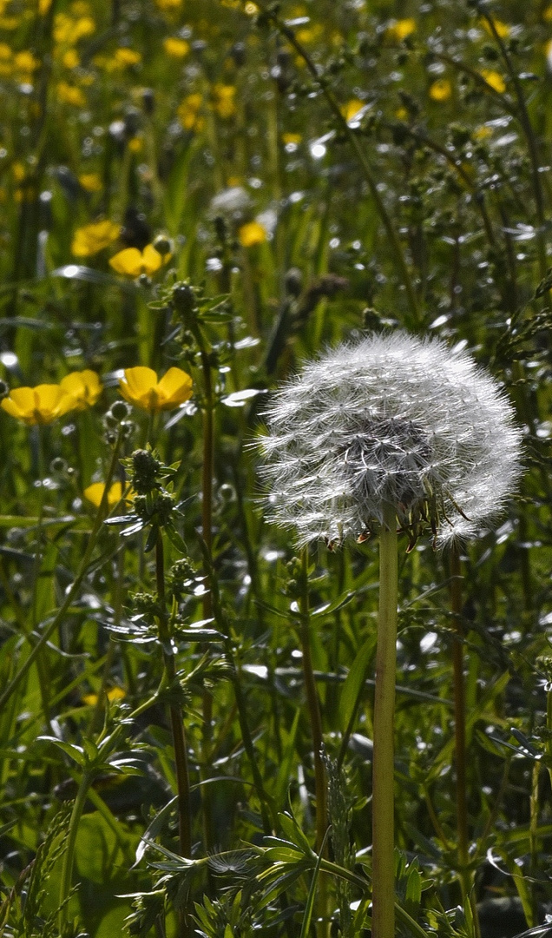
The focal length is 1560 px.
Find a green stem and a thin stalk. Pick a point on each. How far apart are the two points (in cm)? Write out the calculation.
Green stem: at (460, 719), depth ≈ 38.9 cm
Thin stalk: at (208, 573), depth ≈ 35.0 cm
Offset across the image ≈ 7.2 cm
Depth offset = 38.9 - 35.0 = 3.9 cm
Total distance = sqrt(offset across the image^2 + depth offset^2) = sqrt(7.2^2 + 3.9^2) = 8.2 cm
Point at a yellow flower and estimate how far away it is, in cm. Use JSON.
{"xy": [155, 389], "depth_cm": 38.2}
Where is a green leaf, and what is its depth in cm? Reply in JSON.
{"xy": [355, 682], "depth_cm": 37.6}
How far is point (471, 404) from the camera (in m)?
0.340
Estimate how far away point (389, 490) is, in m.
0.320
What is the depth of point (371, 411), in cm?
33.1
